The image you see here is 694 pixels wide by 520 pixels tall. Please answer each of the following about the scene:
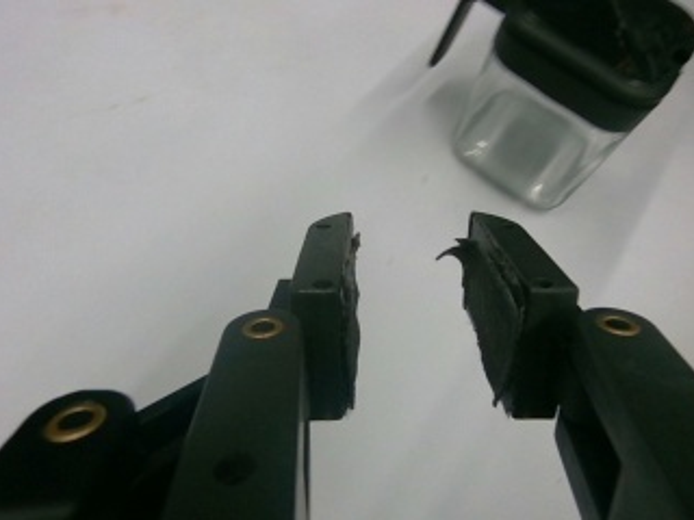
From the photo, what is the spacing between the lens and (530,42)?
18.2 centimetres

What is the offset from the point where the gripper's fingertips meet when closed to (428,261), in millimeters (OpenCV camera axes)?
(24, -2, 123)

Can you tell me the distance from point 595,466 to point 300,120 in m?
0.232

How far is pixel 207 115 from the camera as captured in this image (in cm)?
25.6

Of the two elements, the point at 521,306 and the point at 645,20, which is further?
the point at 645,20

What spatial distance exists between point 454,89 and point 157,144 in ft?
0.569

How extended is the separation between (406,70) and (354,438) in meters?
0.215

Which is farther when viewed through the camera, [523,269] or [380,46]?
[380,46]

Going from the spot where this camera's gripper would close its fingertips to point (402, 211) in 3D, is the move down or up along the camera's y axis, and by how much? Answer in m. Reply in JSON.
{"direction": "up", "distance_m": 0.027}

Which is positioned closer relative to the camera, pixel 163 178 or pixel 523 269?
pixel 523 269

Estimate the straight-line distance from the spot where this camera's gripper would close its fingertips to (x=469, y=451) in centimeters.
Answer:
12.2

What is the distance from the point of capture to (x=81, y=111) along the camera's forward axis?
247 mm

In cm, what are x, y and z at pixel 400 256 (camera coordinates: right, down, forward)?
(2.7, -0.2, 23.3)

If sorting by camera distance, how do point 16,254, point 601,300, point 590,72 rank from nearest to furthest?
point 590,72, point 16,254, point 601,300

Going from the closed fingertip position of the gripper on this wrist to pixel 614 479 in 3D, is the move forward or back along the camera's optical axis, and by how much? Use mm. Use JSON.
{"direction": "back", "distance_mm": 48}

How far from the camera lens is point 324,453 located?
19.0cm

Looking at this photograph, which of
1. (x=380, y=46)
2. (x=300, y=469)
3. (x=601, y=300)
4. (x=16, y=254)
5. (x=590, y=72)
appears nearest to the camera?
(x=300, y=469)

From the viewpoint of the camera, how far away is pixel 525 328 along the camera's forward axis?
0.259ft

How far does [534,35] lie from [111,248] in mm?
202

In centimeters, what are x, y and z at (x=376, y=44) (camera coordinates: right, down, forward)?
(1.9, -13.6, 29.5)

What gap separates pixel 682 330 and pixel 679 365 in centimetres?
21.3

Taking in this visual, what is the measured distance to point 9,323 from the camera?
0.654 feet

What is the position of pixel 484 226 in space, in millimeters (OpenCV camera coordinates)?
(30, -7, 102)

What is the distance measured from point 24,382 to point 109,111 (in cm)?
13.7

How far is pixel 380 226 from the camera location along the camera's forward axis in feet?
0.785

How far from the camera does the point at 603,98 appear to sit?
0.579 ft

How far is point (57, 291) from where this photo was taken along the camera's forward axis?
0.207 metres
